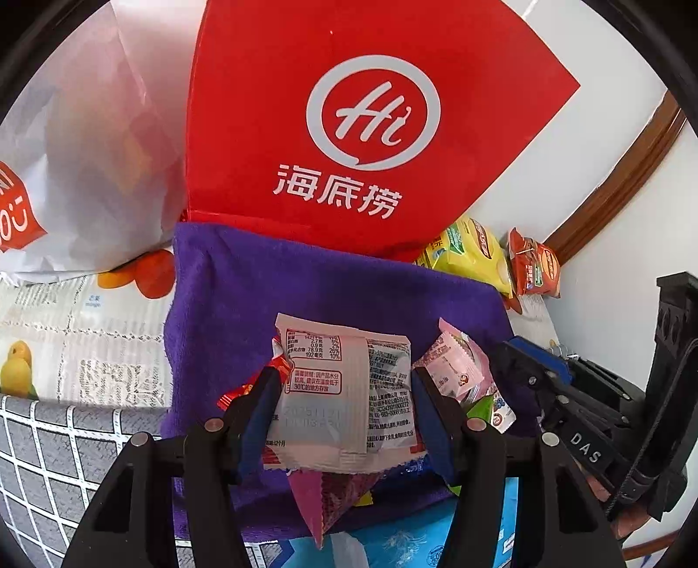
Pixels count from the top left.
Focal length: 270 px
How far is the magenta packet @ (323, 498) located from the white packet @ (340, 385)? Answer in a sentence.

Measured in 3D, the distance from the magenta packet @ (323, 498) to the white packet @ (340, 385) is 5.8 cm.

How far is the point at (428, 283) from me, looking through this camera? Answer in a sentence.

The camera sees the point at (428, 283) at a depth of 26.6 cm.

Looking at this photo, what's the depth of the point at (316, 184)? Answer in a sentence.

The distance from the camera to the point at (316, 184) is 17.6 cm.

